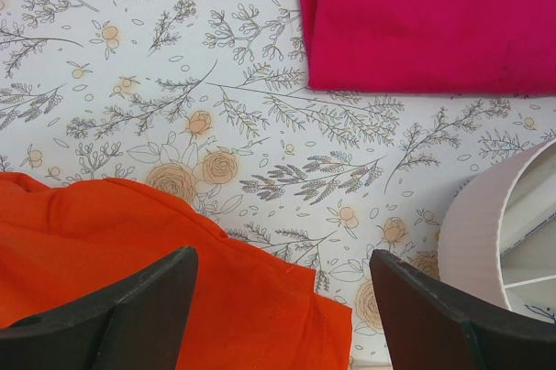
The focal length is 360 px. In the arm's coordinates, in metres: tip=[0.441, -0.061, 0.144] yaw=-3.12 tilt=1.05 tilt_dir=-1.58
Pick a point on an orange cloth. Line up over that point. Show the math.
Orange cloth: at (263, 356)
Where the gripper would land: (277, 264)
Gap right in the image ≈ -0.009 m
Gap up in the image ≈ -0.057 m
Image right, in the arm's axes = (cos(yaw), sin(yaw)) = (cos(-3.12), sin(-3.12)) = (-1.000, -0.022)
Image up, in the arm's axes = (-sin(yaw), cos(yaw)) = (0.022, -1.000)
Move = gap right × image right + gap up × image up = -0.009 × (-1.000, -0.022) + (-0.057) × (0.022, -1.000) = (0.008, 0.057) m
Goal = tip + move = (0.441, -0.061) + (0.008, 0.057) = (0.449, -0.004) m
Distance to move = √(0.008² + 0.057²) = 0.058 m
Lined up before the move (within 0.02 m)? 0.058 ≥ 0.02, so no
